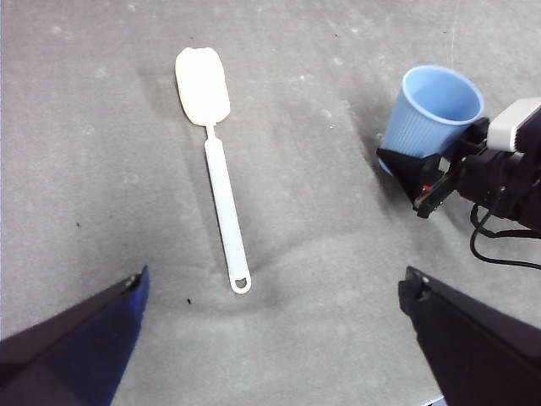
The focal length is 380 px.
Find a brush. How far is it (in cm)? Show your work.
Position in the image: (221, 199)
Edges: (195, 48), (236, 294)
Apparent size = √((236 − 195)² + (294 − 48)²) = 249 px
Physical size ≈ 27.0 cm
Distance from the camera = focal length × physical size ÷ apparent size = 380 × 27.0 ÷ 249 = 41.2 cm
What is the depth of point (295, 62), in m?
0.545
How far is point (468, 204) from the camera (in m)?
0.496
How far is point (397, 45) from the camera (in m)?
0.631
